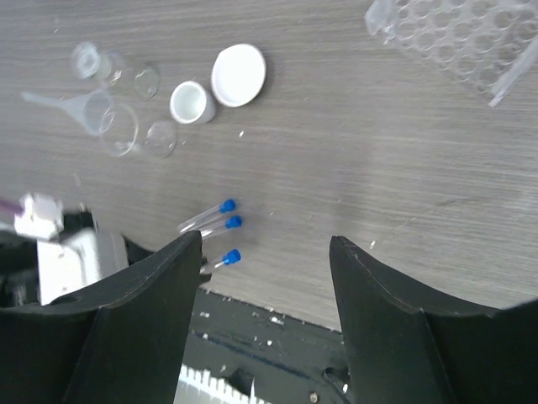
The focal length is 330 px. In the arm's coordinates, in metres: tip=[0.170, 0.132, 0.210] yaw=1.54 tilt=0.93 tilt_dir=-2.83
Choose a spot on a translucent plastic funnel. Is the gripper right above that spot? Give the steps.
Translucent plastic funnel: at (92, 109)
Spot straight below the gripper: (348, 216)
Offset right in the image ≈ -0.357 m
Offset up in the image ≈ 0.140 m
Image right, in the arm's axes = (cos(yaw), sin(yaw)) = (cos(1.54), sin(1.54)) = (0.031, 1.000)
Image up, in the arm's axes = (-sin(yaw), cos(yaw)) = (-1.000, 0.031)
Move = offset right × image right + offset up × image up = -0.357 × (0.031, 1.000) + 0.140 × (-1.000, 0.031) = (-0.151, -0.353) m
Goal = tip + move = (0.170, 0.132) + (-0.151, -0.353) = (0.019, -0.221) m
Distance to move = √((-0.151)² + (-0.353)²) = 0.384 m
Lined up (within 0.02 m)? 0.384 ≥ 0.02, so no
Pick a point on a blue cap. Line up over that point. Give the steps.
Blue cap: at (232, 257)
Spot straight below the gripper: (348, 216)
Offset right in the image ≈ -0.105 m
Offset up in the image ≈ -0.041 m
Image right, in the arm's axes = (cos(yaw), sin(yaw)) = (cos(1.54), sin(1.54)) = (0.031, 1.000)
Image up, in the arm's axes = (-sin(yaw), cos(yaw)) = (-1.000, 0.031)
Move = offset right × image right + offset up × image up = -0.105 × (0.031, 1.000) + (-0.041) × (-1.000, 0.031) = (0.038, -0.106) m
Goal = tip + move = (0.170, 0.132) + (0.038, -0.106) = (0.208, 0.026) m
Distance to move = √(0.038² + (-0.106)²) = 0.113 m
Lined up before moving (within 0.02 m)? 0.113 ≥ 0.02, so no
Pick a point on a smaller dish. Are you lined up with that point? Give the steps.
Smaller dish: at (238, 75)
Spot straight below the gripper: (348, 216)
Offset right in the image ≈ -0.118 m
Offset up in the image ≈ 0.151 m
Image right, in the arm's axes = (cos(yaw), sin(yaw)) = (cos(1.54), sin(1.54)) = (0.031, 1.000)
Image up, in the arm's axes = (-sin(yaw), cos(yaw)) = (-1.000, 0.031)
Move = offset right × image right + offset up × image up = -0.118 × (0.031, 1.000) + 0.151 × (-1.000, 0.031) = (-0.155, -0.113) m
Goal = tip + move = (0.170, 0.132) + (-0.155, -0.113) = (0.015, 0.019) m
Distance to move = √((-0.155)² + (-0.113)²) = 0.192 m
Lined up (within 0.02 m)? 0.192 ≥ 0.02, so no
